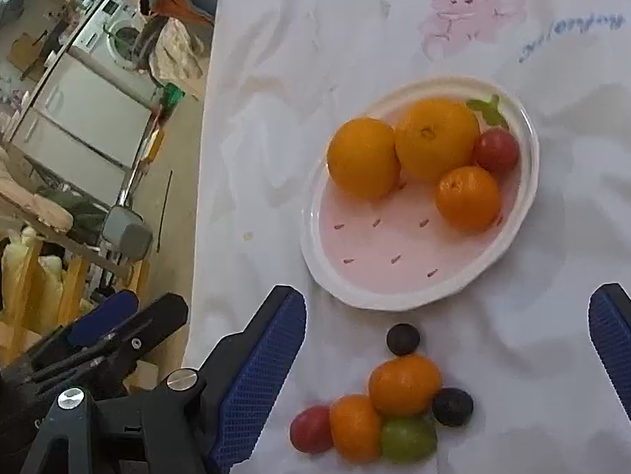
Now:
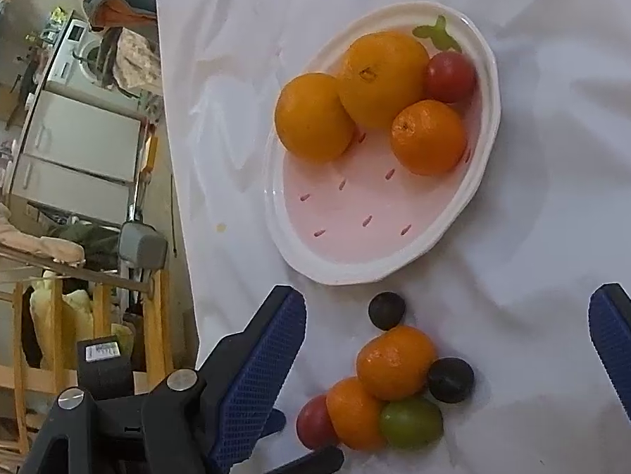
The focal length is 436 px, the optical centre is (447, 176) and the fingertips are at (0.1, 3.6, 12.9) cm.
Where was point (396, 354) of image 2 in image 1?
[409, 376]
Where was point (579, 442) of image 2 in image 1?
[563, 466]
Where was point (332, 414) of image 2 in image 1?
[333, 422]
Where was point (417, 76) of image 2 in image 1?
[468, 144]
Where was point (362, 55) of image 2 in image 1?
[424, 115]
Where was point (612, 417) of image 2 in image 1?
[598, 444]
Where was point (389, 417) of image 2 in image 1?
[390, 430]
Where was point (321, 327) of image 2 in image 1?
[331, 345]
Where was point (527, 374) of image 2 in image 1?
[524, 406]
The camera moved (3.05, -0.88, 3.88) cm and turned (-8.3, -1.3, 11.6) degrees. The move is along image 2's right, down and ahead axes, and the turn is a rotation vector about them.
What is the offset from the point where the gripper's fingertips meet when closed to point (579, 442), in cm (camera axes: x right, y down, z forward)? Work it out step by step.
Match in image 1: (563, 466)
Lens distortion: too large to triangulate
Depth ≈ 14.8 cm
Right of the camera ≈ 5.4 cm
Down from the camera ≈ 10.9 cm
From the fingertips = (right, down, depth) − fingertips = (5.4, 10.9, 14.8) − (0.1, 3.6, 12.9) = (5.3, 7.3, 1.9) cm
Would the fingertips close on that exact spot? no
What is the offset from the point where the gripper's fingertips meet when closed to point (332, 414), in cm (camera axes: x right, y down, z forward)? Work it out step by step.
Match in image 1: (333, 422)
Lens distortion: too large to triangulate
Depth ≈ 21.8 cm
Right of the camera ≈ -6.6 cm
Down from the camera ≈ 13.7 cm
From the fingertips = (right, down, depth) − fingertips = (-6.6, 13.7, 21.8) − (0.1, 3.6, 12.9) = (-6.7, 10.1, 8.9) cm
Would the fingertips close on that exact spot? no
